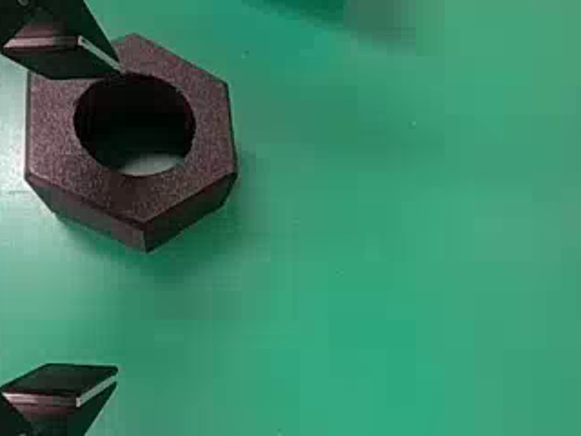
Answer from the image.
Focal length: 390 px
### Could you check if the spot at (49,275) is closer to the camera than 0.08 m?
nope

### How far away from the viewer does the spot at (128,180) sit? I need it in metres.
0.171

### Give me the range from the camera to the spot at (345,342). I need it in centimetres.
22.7

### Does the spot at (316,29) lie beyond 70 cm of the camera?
nope

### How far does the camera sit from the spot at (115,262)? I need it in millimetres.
204

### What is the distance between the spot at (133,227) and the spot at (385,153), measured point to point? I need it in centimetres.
17.5

